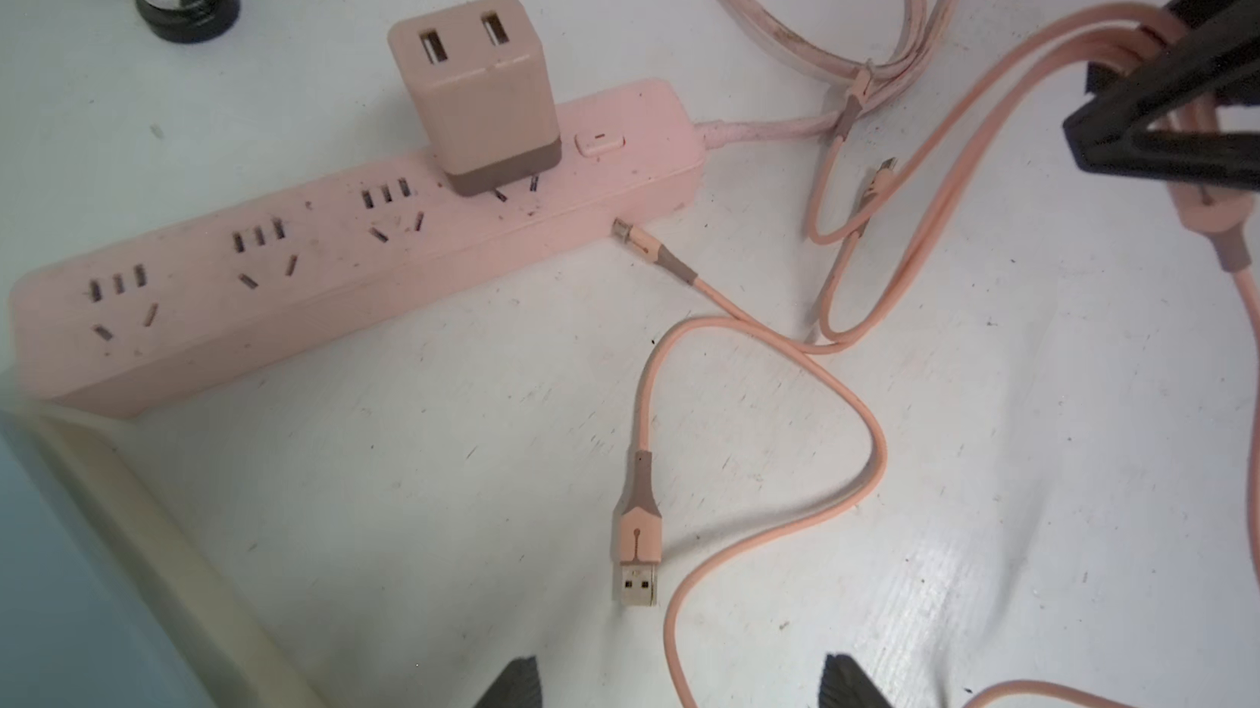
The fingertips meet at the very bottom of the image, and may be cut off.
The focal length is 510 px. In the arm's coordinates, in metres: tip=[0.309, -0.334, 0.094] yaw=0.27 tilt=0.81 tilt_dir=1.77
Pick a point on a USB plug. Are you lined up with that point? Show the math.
USB plug: at (638, 568)
Going straight down, the gripper lands at: (667, 639)
Error right in the picture ≈ -0.010 m
Error up in the picture ≈ 0.023 m
Picture right, in the arm's axes = (cos(yaw), sin(yaw)) = (cos(0.27), sin(0.27)) = (0.964, 0.267)
Picture up, in the arm's axes = (-sin(yaw), cos(yaw)) = (-0.267, 0.964)
Move = error right * picture right + error up * picture up = -0.010 * (0.964, 0.267) + 0.023 * (-0.267, 0.964) = (-0.016, 0.020) m
Goal = tip + move = (0.309, -0.334) + (-0.016, 0.020) = (0.293, -0.314) m
Distance to move = sqrt((-0.016)^2 + 0.020^2) = 0.026 m
Lined up (within 0.02 m)? 0.026 >= 0.02, so no
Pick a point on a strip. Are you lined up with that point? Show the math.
Strip: at (321, 261)
Going straight down, the gripper lands at: (667, 639)
Error right in the picture ≈ -0.118 m
Error up in the picture ≈ 0.113 m
Picture right, in the arm's axes = (cos(yaw), sin(yaw)) = (cos(0.27), sin(0.27)) = (0.964, 0.267)
Picture up, in the arm's axes = (-sin(yaw), cos(yaw)) = (-0.267, 0.964)
Move = error right * picture right + error up * picture up = -0.118 * (0.964, 0.267) + 0.113 * (-0.267, 0.964) = (-0.144, 0.077) m
Goal = tip + move = (0.309, -0.334) + (-0.144, 0.077) = (0.165, -0.257) m
Distance to move = sqrt((-0.144)^2 + 0.077^2) = 0.163 m
Lined up (within 0.02 m)? 0.163 >= 0.02, so no
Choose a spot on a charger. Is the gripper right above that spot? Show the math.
Charger: at (479, 96)
Going straight down, the gripper lands at: (667, 639)
Error right in the picture ≈ -0.060 m
Error up in the picture ≈ 0.145 m
Picture right, in the arm's axes = (cos(yaw), sin(yaw)) = (cos(0.27), sin(0.27)) = (0.964, 0.267)
Picture up, in the arm's axes = (-sin(yaw), cos(yaw)) = (-0.267, 0.964)
Move = error right * picture right + error up * picture up = -0.060 * (0.964, 0.267) + 0.145 * (-0.267, 0.964) = (-0.097, 0.124) m
Goal = tip + move = (0.309, -0.334) + (-0.097, 0.124) = (0.212, -0.210) m
Distance to move = sqrt((-0.097)^2 + 0.124^2) = 0.157 m
Lined up (within 0.02 m)? 0.157 >= 0.02, so no
